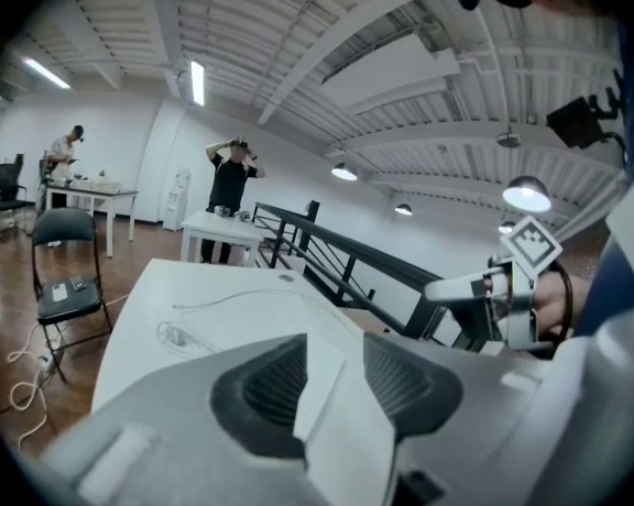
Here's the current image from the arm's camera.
Query: How far away from the viewer does the spot at pixel column 240, row 223 sit? Answer in feet. Digits only.
Result: 4.9
Query: How far away from the viewer does the spot at pixel column 175, row 246 sit? Answer in feet. Digits only.
Result: 7.0
Query: How far away from the viewer does the spot at pixel column 231, row 249 sit? Answer in feet. Digits only.
Result: 6.4
Query: How far away from the viewer does the spot at pixel column 378, row 139 sit? Answer in feet. Digits only.
Result: 7.9
Query: How far away from the viewer does the spot at pixel column 324, row 140 sit? Answer in feet. Digits only.
Result: 11.0
Query: How far away from the viewer does the spot at pixel column 307, row 228 sit? Answer in feet. Digits only.
Result: 3.6
Query: How far off is the spot at pixel column 324, row 140 from the spot at pixel column 378, row 139? Answer in feet. Digits only.
Result: 4.8
